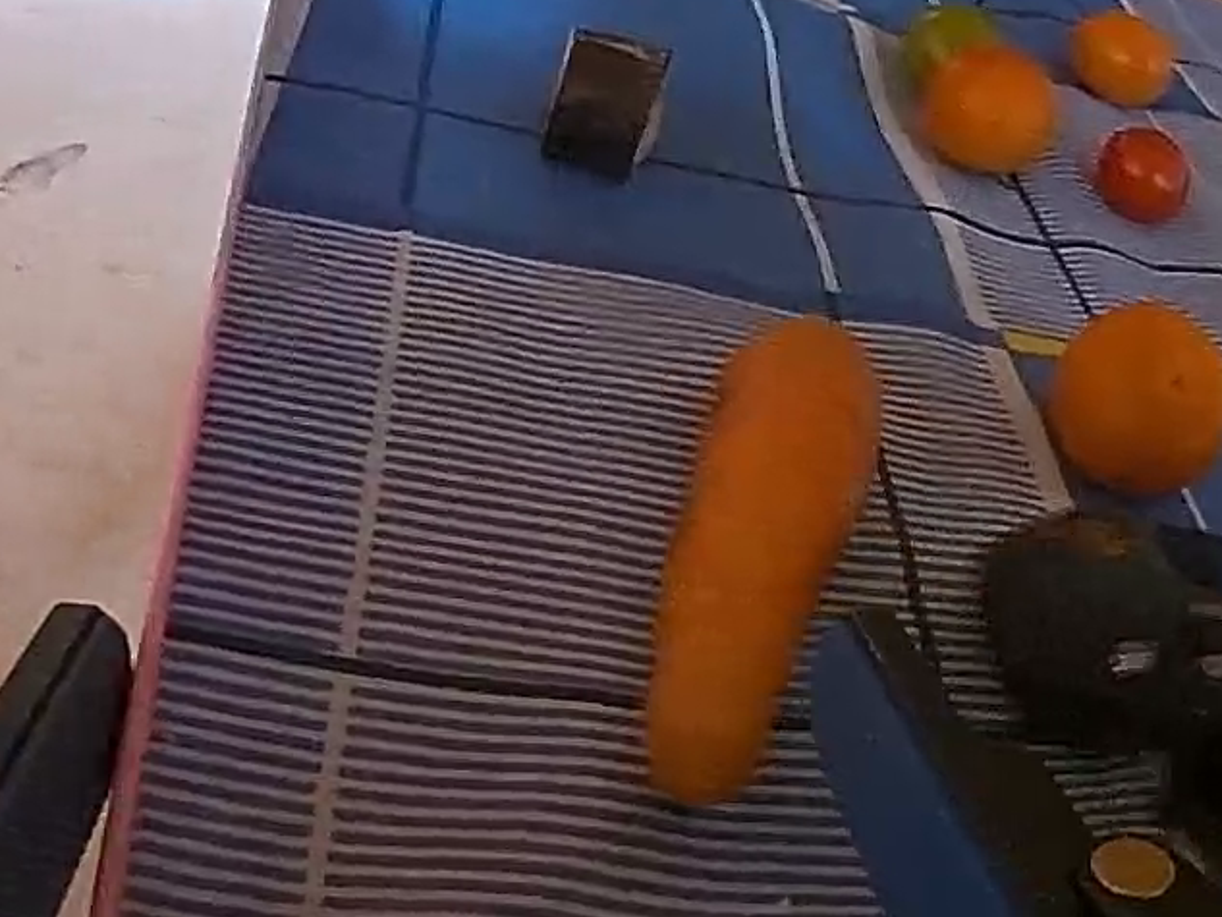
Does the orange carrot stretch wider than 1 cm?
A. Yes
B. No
A. Yes
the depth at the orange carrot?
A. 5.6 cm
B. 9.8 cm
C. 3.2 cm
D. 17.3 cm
D. 17.3 cm
